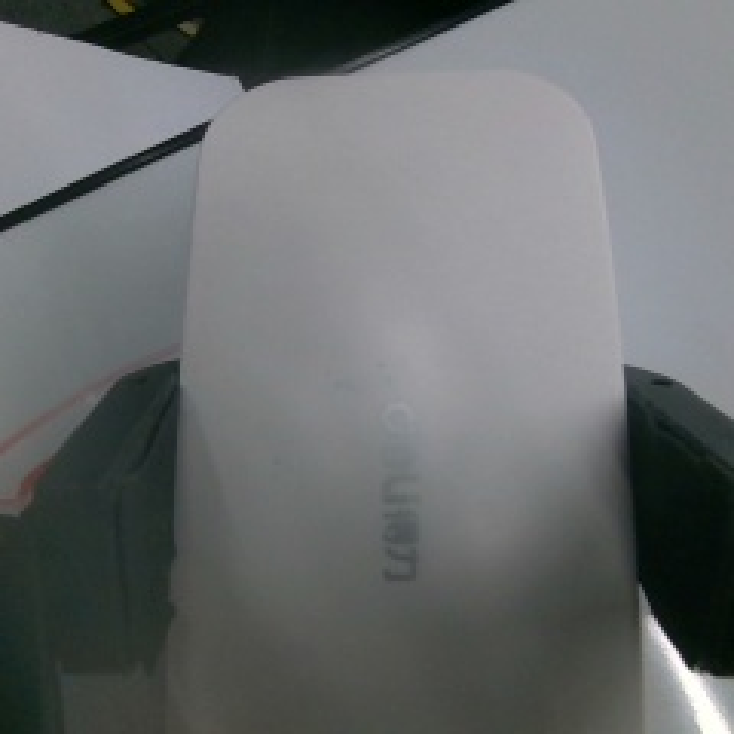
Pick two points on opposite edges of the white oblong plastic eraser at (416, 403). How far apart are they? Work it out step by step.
Real size: about 5.7 cm
Edges: (185, 403), (622, 403)
Size in the image = 622 - 185 = 437 px
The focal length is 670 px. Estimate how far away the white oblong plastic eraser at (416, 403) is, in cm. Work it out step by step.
Depth = focal length * real size / size in the image = 670 * 5.7 / 437 = 8.7 cm
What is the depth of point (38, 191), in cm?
27.3
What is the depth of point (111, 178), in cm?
13.3
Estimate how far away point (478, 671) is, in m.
0.079
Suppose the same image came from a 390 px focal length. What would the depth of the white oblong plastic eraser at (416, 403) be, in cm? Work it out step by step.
Depth = focal length * real size / size in the image = 390 * 5.7 / 437 = 5.1 cm
